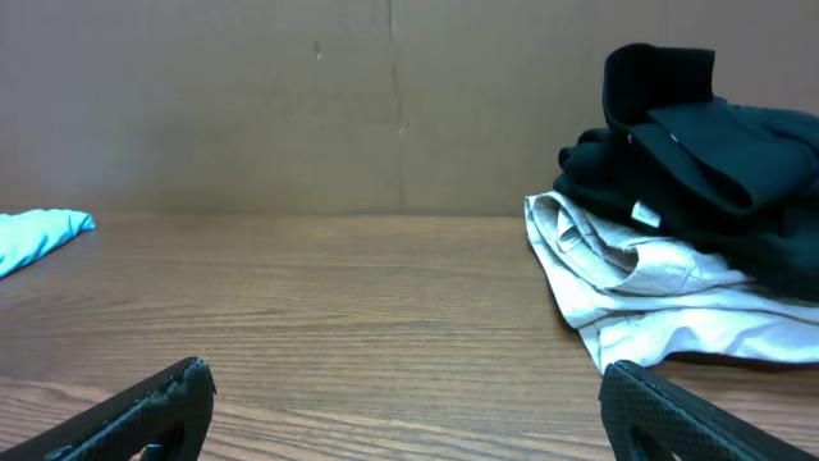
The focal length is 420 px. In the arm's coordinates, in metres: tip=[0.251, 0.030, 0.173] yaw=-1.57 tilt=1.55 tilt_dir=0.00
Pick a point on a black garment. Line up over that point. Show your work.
Black garment: pixel (712, 159)
Where the gripper would land: below the picture
Error right in the picture ~ 0.224 m
Error up in the picture ~ 0.228 m
Picture right, in the arm's axes = (cos(yaw), sin(yaw)) = (cos(-1.57), sin(-1.57)) = (0.001, -1.000)
Picture up, in the arm's axes = (-sin(yaw), cos(yaw)) = (1.000, 0.001)
Move = error right * picture right + error up * picture up = 0.224 * (0.001, -1.000) + 0.228 * (1.000, 0.001) = (0.228, -0.224) m
Target = tip + move = (0.251, 0.030) + (0.228, -0.224) = (0.479, -0.194) m
Length of the move = sqrt(0.228**2 + (-0.224)**2) = 0.320 m
Lined up before the move (within 0.02 m)? 0.320 >= 0.02, so no
